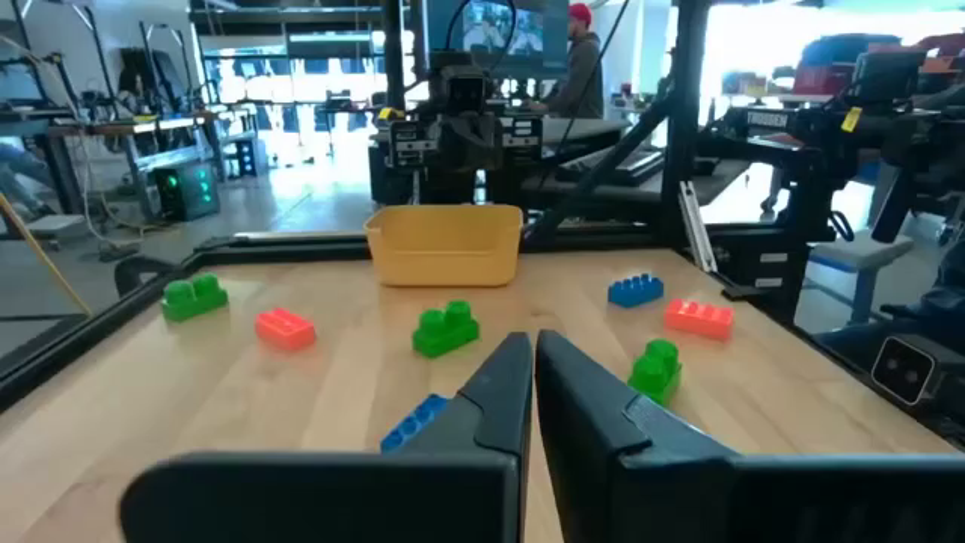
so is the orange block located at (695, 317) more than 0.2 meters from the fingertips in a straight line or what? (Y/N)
Y
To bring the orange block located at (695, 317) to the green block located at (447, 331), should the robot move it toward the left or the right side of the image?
left
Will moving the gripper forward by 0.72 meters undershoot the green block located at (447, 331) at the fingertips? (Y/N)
N
